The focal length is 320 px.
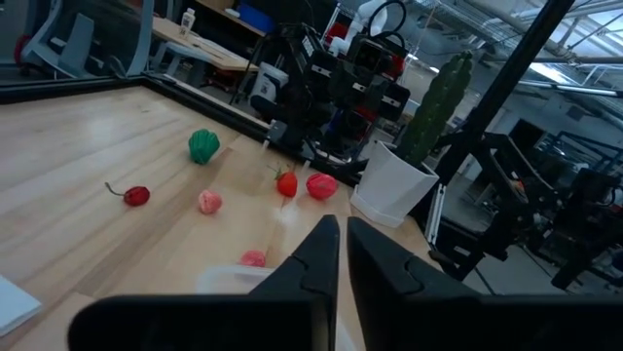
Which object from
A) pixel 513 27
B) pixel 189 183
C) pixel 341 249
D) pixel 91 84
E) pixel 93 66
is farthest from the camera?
pixel 513 27

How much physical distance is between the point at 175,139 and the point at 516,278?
12.401 ft

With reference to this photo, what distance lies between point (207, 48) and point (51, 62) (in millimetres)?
885

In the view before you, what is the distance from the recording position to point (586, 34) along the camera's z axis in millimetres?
3573

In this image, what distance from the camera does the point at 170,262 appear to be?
310 millimetres

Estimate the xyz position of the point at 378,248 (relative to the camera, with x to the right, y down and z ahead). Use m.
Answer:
(0.016, 0.018, 0.080)

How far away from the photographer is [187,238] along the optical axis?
13.84 inches

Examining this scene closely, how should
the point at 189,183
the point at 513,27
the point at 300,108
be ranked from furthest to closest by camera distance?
the point at 513,27 → the point at 300,108 → the point at 189,183

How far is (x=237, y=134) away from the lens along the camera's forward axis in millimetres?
730

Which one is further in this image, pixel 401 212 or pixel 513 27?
pixel 513 27

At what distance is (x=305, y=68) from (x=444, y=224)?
0.52m

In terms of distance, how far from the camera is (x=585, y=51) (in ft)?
12.02

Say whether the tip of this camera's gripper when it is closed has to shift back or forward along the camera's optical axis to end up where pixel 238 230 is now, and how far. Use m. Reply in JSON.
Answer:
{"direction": "forward", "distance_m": 0.300}

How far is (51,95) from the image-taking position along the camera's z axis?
47.9cm

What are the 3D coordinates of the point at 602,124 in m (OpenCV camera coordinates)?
(3.890, -0.726, 4.206)

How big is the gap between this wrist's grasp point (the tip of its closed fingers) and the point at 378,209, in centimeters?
56.2

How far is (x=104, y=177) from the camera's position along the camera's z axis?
37.4 centimetres

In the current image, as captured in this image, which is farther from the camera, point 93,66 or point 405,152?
point 93,66

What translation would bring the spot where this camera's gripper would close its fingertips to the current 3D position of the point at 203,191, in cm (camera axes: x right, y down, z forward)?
(-15.5, -0.1, 30.6)

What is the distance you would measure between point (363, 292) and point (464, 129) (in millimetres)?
797

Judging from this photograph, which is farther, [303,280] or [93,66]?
[93,66]

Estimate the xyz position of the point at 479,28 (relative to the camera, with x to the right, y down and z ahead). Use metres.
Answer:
(2.327, -2.097, 4.386)

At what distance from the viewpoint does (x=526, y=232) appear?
761 mm

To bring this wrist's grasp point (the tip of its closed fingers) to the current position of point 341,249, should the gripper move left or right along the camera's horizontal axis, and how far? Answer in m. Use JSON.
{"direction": "right", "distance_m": 0.033}

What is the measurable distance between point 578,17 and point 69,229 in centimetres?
482.6

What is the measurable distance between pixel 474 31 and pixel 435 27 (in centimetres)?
54.5

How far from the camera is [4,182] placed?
0.30 m
